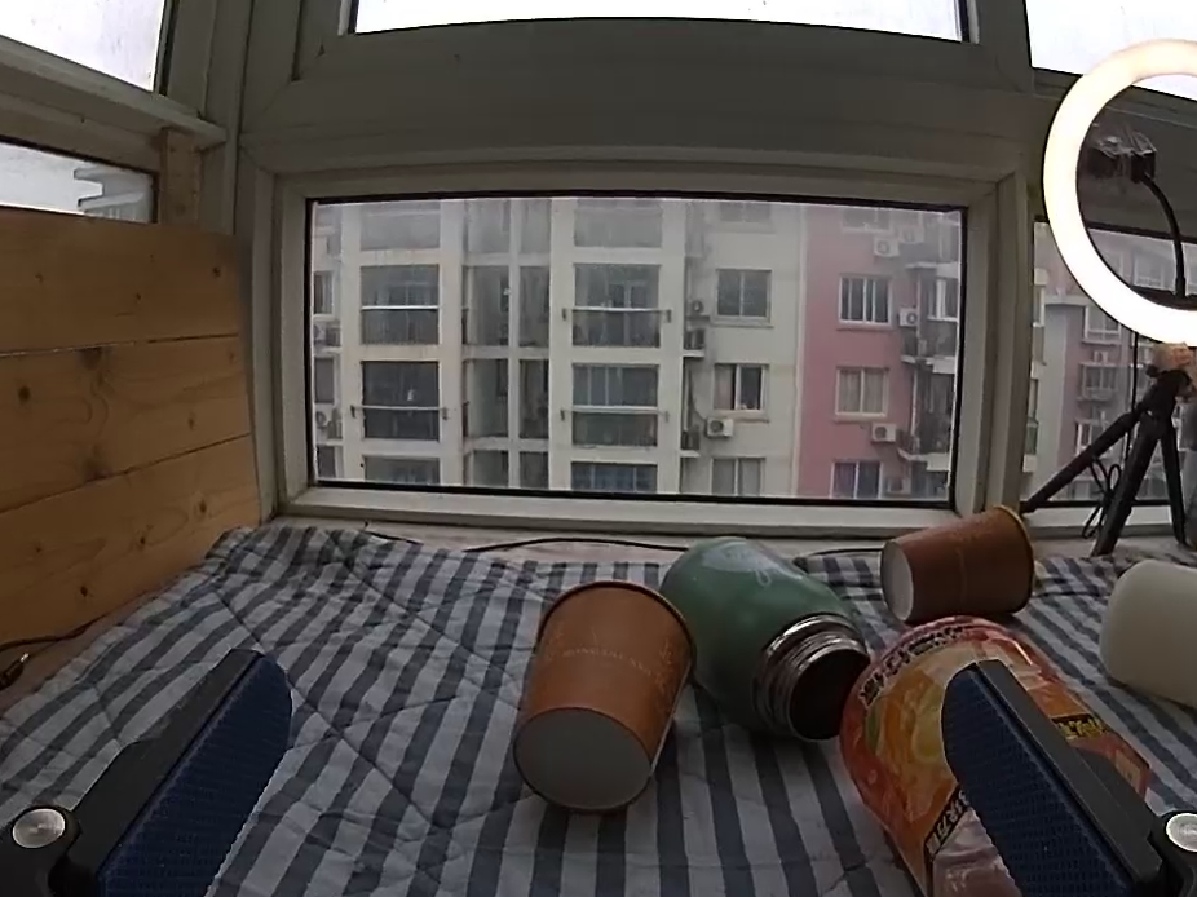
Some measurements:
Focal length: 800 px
Poking the green flask so it moves toward the image's vertical centre line: left or right side? Return JSON.
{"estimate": "right"}
If the robot grabbed the white cup located at (1178, 628) when it meant to grab the green flask, did it err to the right or left? Return JSON.
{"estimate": "right"}
Should the operator aim the camera further right or left to push the white cup located at (1178, 628) out of the frame sooner? Return JSON.
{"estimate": "left"}
